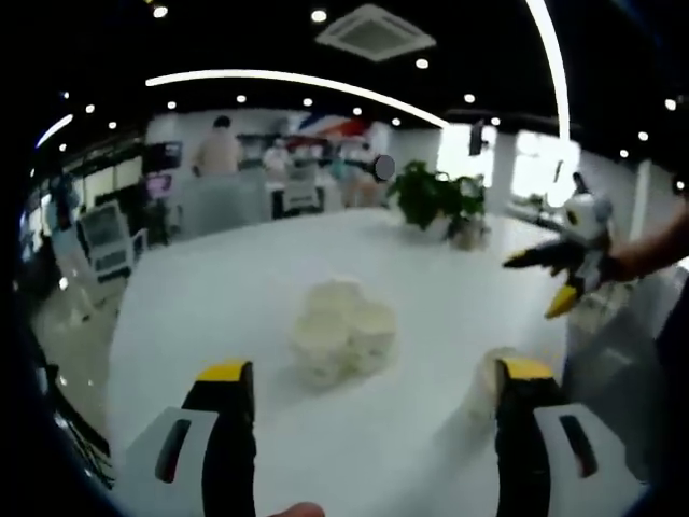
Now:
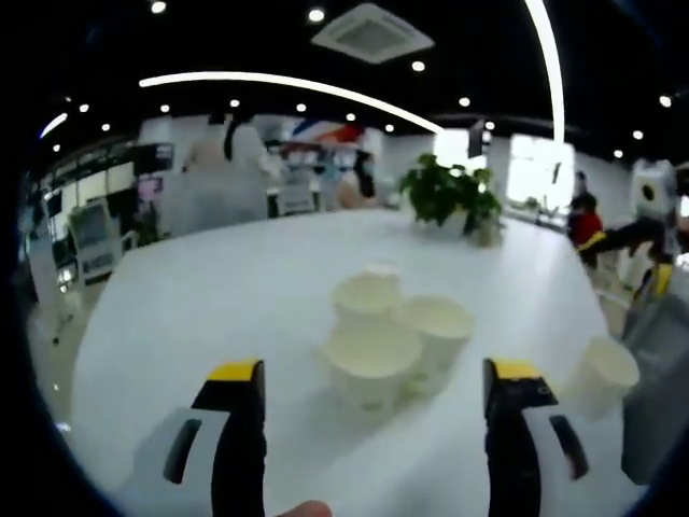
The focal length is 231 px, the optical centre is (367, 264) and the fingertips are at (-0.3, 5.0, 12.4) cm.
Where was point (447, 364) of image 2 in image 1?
[380, 351]
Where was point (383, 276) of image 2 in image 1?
[347, 283]
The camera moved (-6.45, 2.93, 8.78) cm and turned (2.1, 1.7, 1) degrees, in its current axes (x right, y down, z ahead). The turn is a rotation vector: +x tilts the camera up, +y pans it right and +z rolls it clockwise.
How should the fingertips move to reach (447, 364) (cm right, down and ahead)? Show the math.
In image 1: (380, 351)
Lens distortion: too large to triangulate
Estimated depth ≈ 18.8 cm
Right of the camera ≈ 7.3 cm
Down from the camera ≈ 9.1 cm
Offset = (right, down, depth) - fingertips = (7.3, 9.1, 18.8) - (-0.3, 5.0, 12.4) = (7.6, 4.1, 6.4) cm
Between the fingers? no
